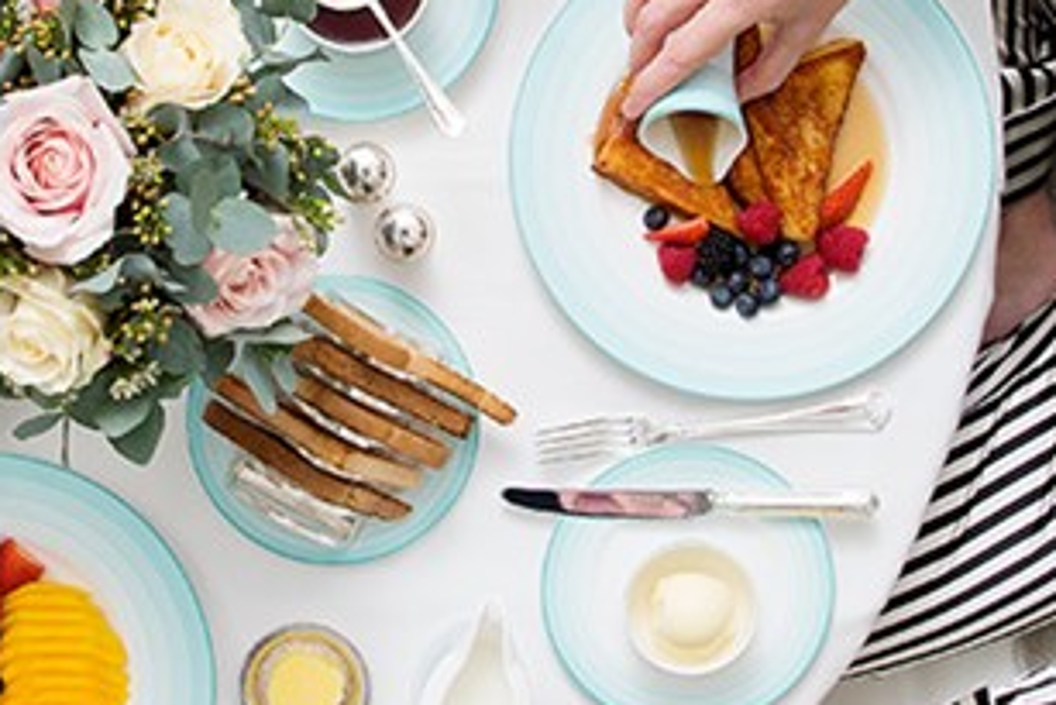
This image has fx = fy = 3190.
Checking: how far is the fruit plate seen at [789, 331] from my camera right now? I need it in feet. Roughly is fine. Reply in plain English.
It's about 6 feet away.

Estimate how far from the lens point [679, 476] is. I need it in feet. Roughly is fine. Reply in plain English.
Close to 6 feet.

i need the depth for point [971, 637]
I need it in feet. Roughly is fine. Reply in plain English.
Close to 6 feet.

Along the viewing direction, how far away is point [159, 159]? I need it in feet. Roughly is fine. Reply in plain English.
Point [159, 159] sits about 5 feet away.

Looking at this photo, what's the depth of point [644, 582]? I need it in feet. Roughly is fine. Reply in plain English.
Approximately 6 feet.

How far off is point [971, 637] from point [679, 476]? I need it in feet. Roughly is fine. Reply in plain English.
Straight line: 1 foot.

